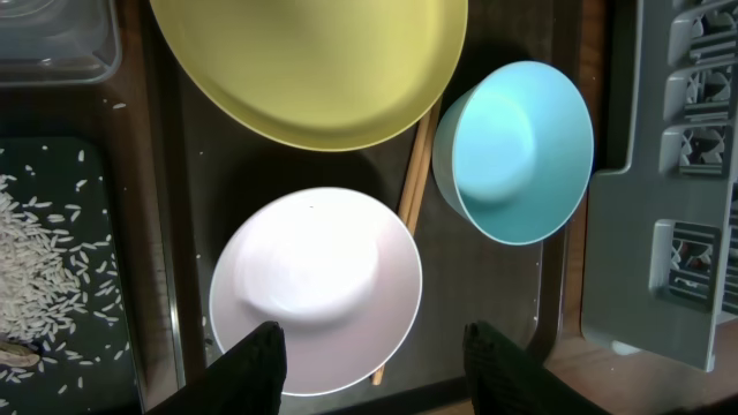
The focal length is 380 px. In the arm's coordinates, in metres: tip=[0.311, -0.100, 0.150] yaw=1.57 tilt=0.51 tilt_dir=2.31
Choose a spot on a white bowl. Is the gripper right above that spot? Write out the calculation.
White bowl: pixel (318, 272)
Where the gripper would land: (277, 234)
Offset right in the picture ≈ 0.027 m
Offset up in the picture ≈ -0.028 m
Picture right, in the arm's axes = (cos(yaw), sin(yaw)) = (cos(1.57), sin(1.57)) = (0.001, 1.000)
Picture up, in the arm's axes = (-sin(yaw), cos(yaw)) = (-1.000, 0.001)
Move = offset right × picture right + offset up × picture up = 0.027 × (0.001, 1.000) + (-0.028) × (-1.000, 0.001) = (0.028, 0.027) m
Target = tip + move = (0.311, -0.100) + (0.028, 0.027) = (0.339, -0.073) m
Length of the move = √(0.028² + 0.027²) = 0.039 m
Lined up (within 0.02 m)? 0.039 ≥ 0.02, so no
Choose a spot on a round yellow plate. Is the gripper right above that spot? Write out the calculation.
Round yellow plate: pixel (326, 70)
Where the gripper would land: (277, 234)
Offset right in the picture ≈ 0.033 m
Offset up in the picture ≈ 0.102 m
Picture right, in the arm's axes = (cos(yaw), sin(yaw)) = (cos(1.57), sin(1.57)) = (0.001, 1.000)
Picture up, in the arm's axes = (-sin(yaw), cos(yaw)) = (-1.000, 0.001)
Move = offset right × picture right + offset up × picture up = 0.033 × (0.001, 1.000) + 0.102 × (-1.000, 0.001) = (-0.102, 0.033) m
Target = tip + move = (0.311, -0.100) + (-0.102, 0.033) = (0.209, -0.067) m
Length of the move = √((-0.102)² + 0.033²) = 0.107 m
Lined up (within 0.02 m)? 0.107 ≥ 0.02, so no
